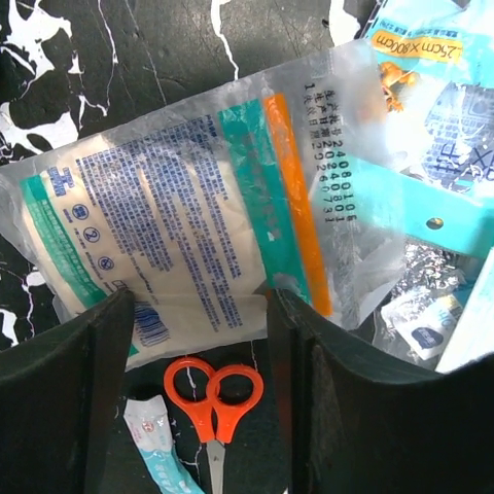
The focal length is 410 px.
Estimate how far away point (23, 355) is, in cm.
8.5
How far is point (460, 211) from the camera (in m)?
0.119
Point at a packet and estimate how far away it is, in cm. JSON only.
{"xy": [222, 198], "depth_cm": 12.5}
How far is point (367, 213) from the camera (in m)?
0.122
